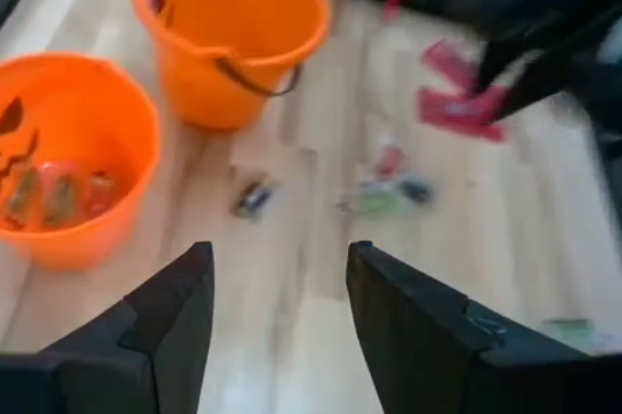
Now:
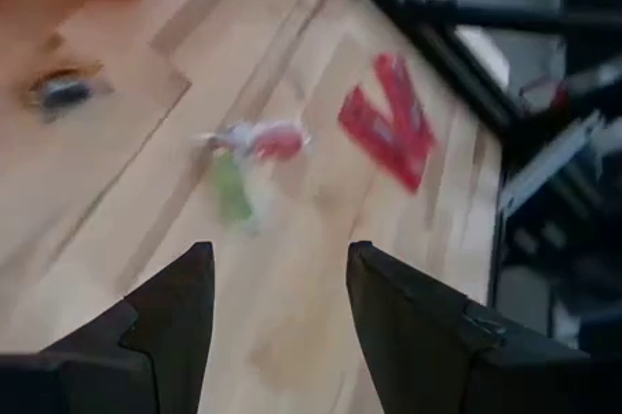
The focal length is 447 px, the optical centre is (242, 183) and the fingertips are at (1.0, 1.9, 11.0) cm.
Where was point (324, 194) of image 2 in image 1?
[433, 181]
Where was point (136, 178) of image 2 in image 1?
[317, 230]
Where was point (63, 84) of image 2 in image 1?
[255, 194]
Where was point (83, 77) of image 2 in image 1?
[262, 184]
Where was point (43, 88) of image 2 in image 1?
[246, 203]
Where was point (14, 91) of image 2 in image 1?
[232, 212]
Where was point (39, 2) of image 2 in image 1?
[212, 152]
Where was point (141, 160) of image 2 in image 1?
[314, 217]
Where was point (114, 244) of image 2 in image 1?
[326, 276]
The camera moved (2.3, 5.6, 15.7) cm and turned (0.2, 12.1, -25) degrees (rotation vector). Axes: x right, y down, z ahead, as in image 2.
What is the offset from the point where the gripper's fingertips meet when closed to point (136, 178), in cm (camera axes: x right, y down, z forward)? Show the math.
Same point in image 1: (317, 230)
Lens distortion: small
Without the rotation = (317, 230) rotated by (-0.2, -12.1, 25) degrees = (198, 238)
Shift in x = 198 − 136 = 62 px
Pixels from centre = 198 − 242 = -44 px
Depth = (focal length × move right − pixels from centre × move ahead) / shift = (447 × 2.3 − (-44) × 15.7) / 62 = (1028.1 − (-690.8)) / 62 = 1718.9 / 62 = 27.7 cm
Right of the camera = (x − centre x) × depth / focal length = (136 − 242) × 27.7 / 447 = -6.6 cm
Down from the camera = (y − centre y) × depth / focal length = (178 − 183) × 27.7 / 447 = -0.3 cm
From the fingertips = (right, down, depth) − fingertips = (-6.6, -0.3, 27.7) − (1.0, 1.9, 11.0) = (-7.6, -2.2, 16.7) cm
Would closing now pinch that exact spot? no
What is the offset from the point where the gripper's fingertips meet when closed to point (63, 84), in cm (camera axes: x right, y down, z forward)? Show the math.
Same point in image 1: (255, 194)
Lens distortion: small
Without the rotation = (255, 194) rotated by (-0.2, -12.1, 25) degrees = (156, 180)
Shift in y = 180 − 84 = 96 px
Pixels from centre = 180 − 183 = -3 px
Depth = (focal length × move down − pixels from centre × move ahead) / shift = (447 × 5.6 − (-3) × 15.7) / 96 = (2503.2 − (-47.1)) / 96 = 2550.3 / 96 = 26.6 cm
Right of the camera = (x − centre x) × depth / focal length = (63 − 242) × 26.6 / 447 = -10.7 cm
Down from the camera = (y − centre y) × depth / focal length = (84 − 183) × 26.6 / 447 = -5.9 cm
From the fingertips = (right, down, depth) − fingertips = (-10.7, -5.9, 26.6) − (1.0, 1.9, 11.0) = (-11.7, -7.8, 15.6) cm
Would closing now pinch that exact spot? no
